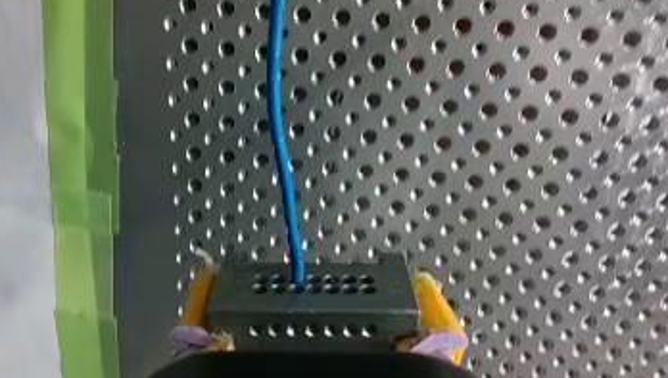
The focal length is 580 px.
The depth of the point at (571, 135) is 310 millimetres.
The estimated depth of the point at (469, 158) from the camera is 320 millimetres.
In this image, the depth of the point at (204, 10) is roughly 301 millimetres.
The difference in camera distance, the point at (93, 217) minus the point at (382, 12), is 62 millimetres.
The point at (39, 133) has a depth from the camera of 339 millimetres.
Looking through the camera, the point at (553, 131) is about 310 millimetres away.
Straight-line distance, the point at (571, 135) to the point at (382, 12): 117 millimetres.
